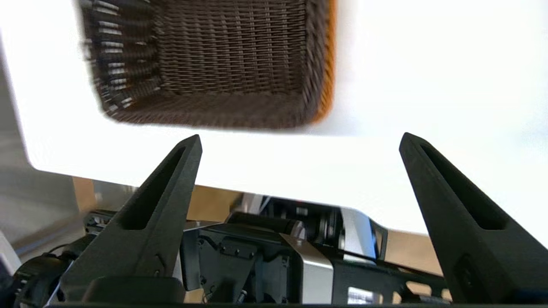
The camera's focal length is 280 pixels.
Which sits in front relative to the camera, the spot at (218, 166) or the spot at (218, 88)? Answer in a sentence.

The spot at (218, 166) and the spot at (218, 88) differ in depth, and the closer of them is the spot at (218, 88).

Which is nearer to us in this shot, the spot at (463, 51) or the spot at (113, 149)? Answer in a sentence.

Comparing how far the spot at (463, 51) and the spot at (113, 149) are from the camera, the nearer is the spot at (463, 51).

What's the depth to the spot at (535, 57) (cm)? Answer in a sentence.

The image puts the spot at (535, 57) at a depth of 35.8 centimeters.

Along the viewing direction, how far away is the spot at (465, 81) (cm)? Answer in a sentence.

The camera is separated from the spot at (465, 81) by 38.6 centimeters.

From the camera's point of view, is the spot at (260, 81) more than 22 centimeters away?

yes

